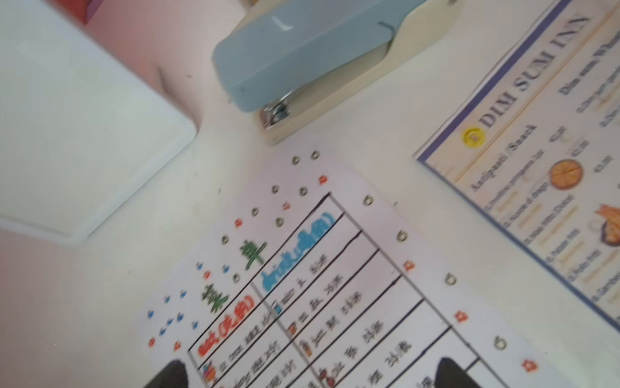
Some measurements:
| measured depth of the light-blue stapler at [330, 41] | 7.0 in |
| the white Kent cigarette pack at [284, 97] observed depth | Can't see any white Kent cigarette pack |
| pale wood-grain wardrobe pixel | Pale wood-grain wardrobe not visible |
| camera depth of pixel [456, 178] | 7.1 in |
| foreground pick, pixel [67, 348] vs pixel [269, 289] | Pixel [269, 289] |
